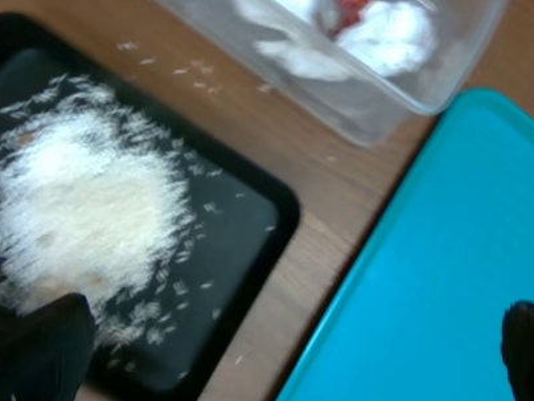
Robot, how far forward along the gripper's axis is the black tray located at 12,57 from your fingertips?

26.4 cm

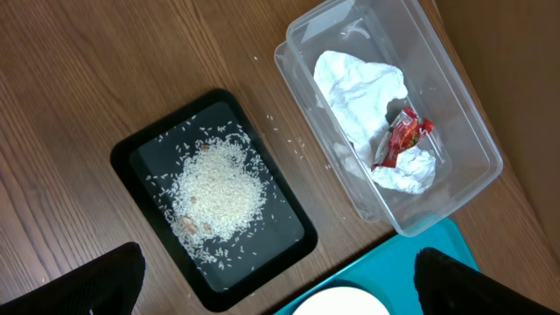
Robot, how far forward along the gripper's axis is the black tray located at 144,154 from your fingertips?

29.8 cm

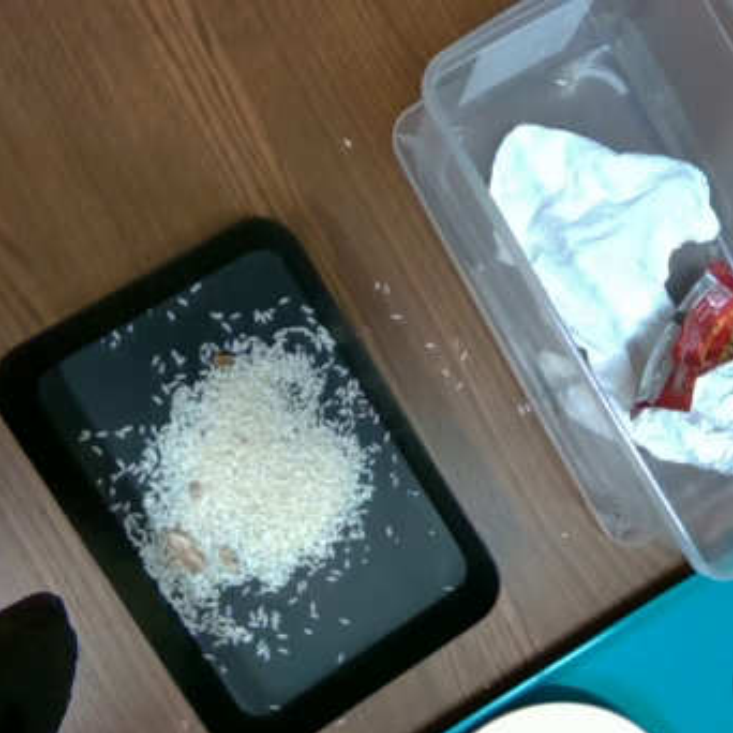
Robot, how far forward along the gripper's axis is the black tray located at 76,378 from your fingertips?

29.8 cm

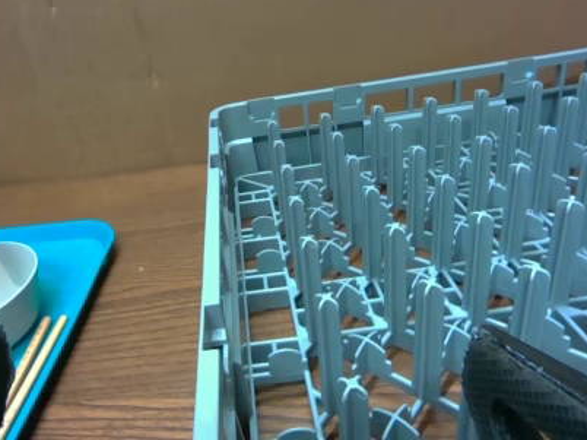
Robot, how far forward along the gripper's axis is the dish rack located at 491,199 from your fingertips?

30.1 cm

